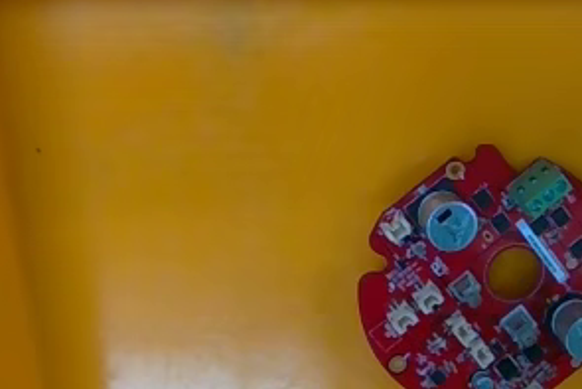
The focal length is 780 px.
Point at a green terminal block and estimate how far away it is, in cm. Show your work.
Position in the image: (539, 190)
Edges: (520, 207), (559, 168)
Size in pixels = √((559 − 520)² + (207 − 168)²) = 55 px
True size ≈ 1.8 cm
Distance from the camera = focal length × true size ÷ size in pixels = 780 × 1.8 ÷ 55 = 25.5 cm
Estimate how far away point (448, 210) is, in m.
0.251
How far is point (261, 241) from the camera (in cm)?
26.7
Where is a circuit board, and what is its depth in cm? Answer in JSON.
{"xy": [436, 316], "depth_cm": 26.4}
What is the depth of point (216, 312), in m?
0.276
